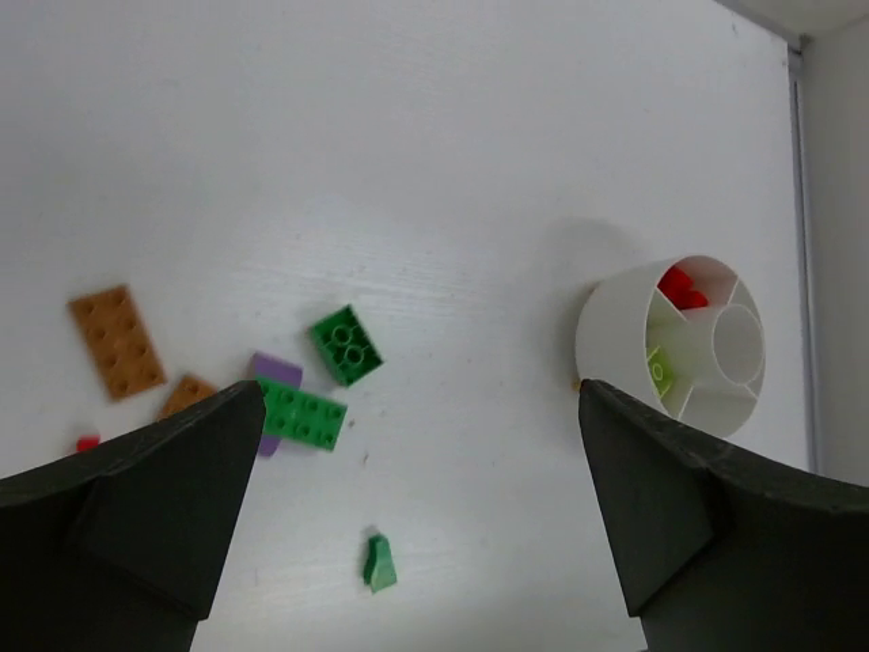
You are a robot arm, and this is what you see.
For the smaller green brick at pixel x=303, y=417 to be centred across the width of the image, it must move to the right.
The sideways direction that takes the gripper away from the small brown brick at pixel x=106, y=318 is right.
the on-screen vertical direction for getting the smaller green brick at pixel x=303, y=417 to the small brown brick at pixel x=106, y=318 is up
